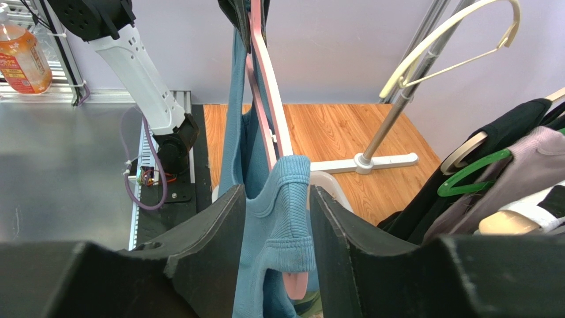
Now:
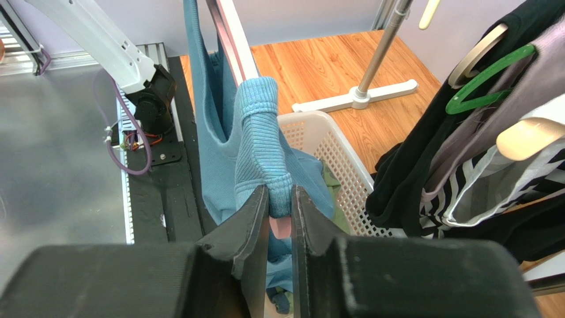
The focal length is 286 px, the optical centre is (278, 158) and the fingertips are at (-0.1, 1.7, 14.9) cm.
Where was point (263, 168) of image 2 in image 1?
[293, 227]
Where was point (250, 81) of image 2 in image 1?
[290, 157]
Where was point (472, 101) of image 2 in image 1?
[461, 188]
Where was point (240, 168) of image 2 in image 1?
[270, 225]
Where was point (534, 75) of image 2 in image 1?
[513, 173]
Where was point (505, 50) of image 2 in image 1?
[487, 151]
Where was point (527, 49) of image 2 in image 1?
[504, 152]
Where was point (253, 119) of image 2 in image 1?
[291, 187]
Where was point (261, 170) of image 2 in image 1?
[291, 229]
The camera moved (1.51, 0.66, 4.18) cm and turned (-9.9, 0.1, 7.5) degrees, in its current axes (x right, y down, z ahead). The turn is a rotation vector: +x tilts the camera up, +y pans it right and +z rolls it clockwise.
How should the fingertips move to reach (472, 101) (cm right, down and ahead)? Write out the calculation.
Match in image 1: (461, 188)
Lens distortion: small, but the shift is too small to rely on once the turn is undone
Depth ≈ 26.5 cm
Right of the camera ≈ 18.2 cm
Down from the camera ≈ -5.3 cm
Offset = (right, down, depth) - fingertips = (18.2, -5.3, 26.5) - (-0.1, 1.7, 14.9) = (18.3, -7.0, 11.6) cm
If I closed now, would that point be between the fingertips? no
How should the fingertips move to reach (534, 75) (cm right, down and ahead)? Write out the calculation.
Match in image 1: (513, 173)
Lens distortion: small
Corrected for the turn = (513, 173) rotated by (9.9, -0.1, -7.5) degrees = (512, 92)
Parallax in x = 512 - 534 = -22 px
Pixels from centre = 512 - 278 = 234 px
Depth = (focal length * move right - pixels from centre * move ahead) / parallax = (286 * 1.51 - 234 * 4.18) / (-22) = (431.86 - 978.12) / (-22) = -546.26 / (-22) = 24.8 cm
Right of the camera ≈ 22.5 cm
Down from the camera ≈ -7.2 cm
Offset = (right, down, depth) - fingertips = (22.5, -7.2, 24.8) - (-0.1, 1.7, 14.9) = (22.6, -8.9, 9.9) cm
If I closed now, would that point be between the fingertips? no
